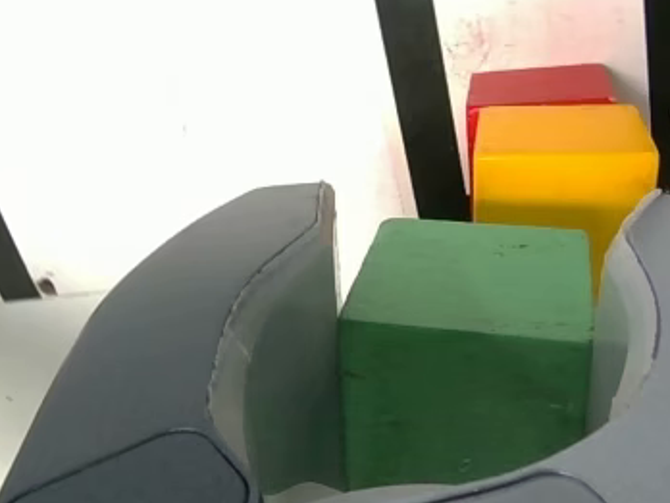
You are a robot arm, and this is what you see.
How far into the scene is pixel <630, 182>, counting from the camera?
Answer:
Pixel <630, 182> sits about 166 millimeters away.
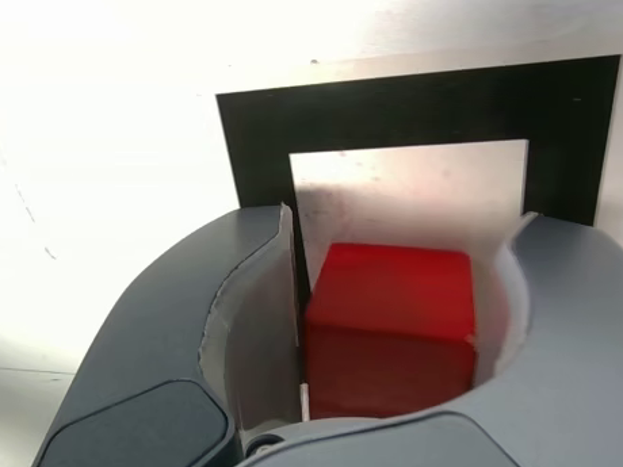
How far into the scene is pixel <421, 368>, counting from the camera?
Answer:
Pixel <421, 368> sits about 123 millimeters away.
